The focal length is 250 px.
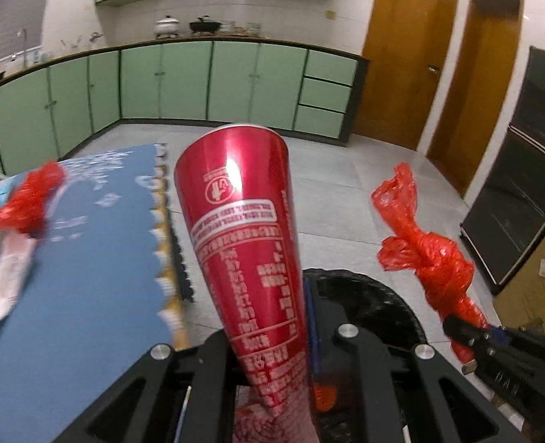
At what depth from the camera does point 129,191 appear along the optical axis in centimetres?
28.2

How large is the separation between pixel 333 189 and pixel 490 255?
3.184 feet

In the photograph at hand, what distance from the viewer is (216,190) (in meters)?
0.07

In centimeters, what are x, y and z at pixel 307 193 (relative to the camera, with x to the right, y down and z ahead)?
(18.6, -14.9, 132.6)

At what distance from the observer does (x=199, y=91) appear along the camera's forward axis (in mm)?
1804

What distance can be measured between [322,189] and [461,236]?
0.93 m

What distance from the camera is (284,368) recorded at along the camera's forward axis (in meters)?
0.07

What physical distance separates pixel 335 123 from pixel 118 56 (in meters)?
2.08

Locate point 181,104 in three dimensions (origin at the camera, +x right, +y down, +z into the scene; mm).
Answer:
(-798, -997, 1885)

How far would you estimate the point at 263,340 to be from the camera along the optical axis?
6.7cm

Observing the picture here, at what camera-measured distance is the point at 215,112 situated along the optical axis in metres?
1.91

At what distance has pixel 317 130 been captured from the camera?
6.339 ft

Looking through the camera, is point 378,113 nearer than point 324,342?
No

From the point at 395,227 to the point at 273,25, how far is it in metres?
2.47

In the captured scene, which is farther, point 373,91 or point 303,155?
point 373,91

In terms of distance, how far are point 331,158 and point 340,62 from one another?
0.77 m

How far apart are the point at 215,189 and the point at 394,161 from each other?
225.0cm

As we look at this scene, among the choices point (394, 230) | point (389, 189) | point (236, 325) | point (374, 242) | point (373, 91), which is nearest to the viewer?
point (236, 325)

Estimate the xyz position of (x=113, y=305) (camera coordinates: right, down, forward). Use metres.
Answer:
(-0.130, 0.067, 0.165)

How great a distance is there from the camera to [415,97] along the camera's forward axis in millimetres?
2065

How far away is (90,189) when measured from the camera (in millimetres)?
276

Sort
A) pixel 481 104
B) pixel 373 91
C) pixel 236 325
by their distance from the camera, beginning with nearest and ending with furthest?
pixel 236 325 → pixel 481 104 → pixel 373 91

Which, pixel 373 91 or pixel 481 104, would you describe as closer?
pixel 481 104
